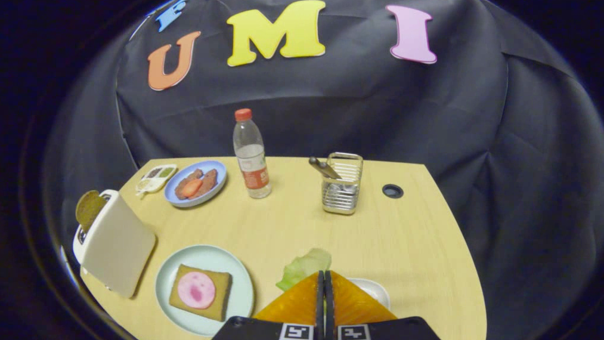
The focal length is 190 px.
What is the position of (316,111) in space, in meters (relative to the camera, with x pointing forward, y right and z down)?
(0.652, 0.047, -0.240)

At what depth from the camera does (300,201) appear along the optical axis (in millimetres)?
446

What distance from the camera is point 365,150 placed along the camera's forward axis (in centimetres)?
71.4

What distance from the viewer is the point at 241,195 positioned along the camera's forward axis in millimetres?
483

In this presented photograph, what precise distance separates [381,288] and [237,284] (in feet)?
0.761

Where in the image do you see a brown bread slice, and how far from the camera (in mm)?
[222,297], 218 mm

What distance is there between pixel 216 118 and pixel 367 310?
812 mm

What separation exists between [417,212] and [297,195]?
0.292m

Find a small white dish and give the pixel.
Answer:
(155,178)

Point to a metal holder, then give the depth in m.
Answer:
[342,185], 0.375 m

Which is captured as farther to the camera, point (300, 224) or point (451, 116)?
point (451, 116)

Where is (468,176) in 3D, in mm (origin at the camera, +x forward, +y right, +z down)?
(605, 724, 5)

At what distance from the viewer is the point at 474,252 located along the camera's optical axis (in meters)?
0.495

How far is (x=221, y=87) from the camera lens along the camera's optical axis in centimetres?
63.2

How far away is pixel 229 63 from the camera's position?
574 millimetres

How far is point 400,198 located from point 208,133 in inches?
30.02

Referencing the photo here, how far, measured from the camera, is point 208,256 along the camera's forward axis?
29.5 centimetres

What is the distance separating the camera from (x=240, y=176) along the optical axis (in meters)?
0.562

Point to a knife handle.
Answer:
[323,167]

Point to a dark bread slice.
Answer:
(88,208)

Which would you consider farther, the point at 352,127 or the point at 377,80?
the point at 352,127

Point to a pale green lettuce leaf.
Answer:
(303,266)

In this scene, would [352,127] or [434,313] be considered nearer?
[434,313]
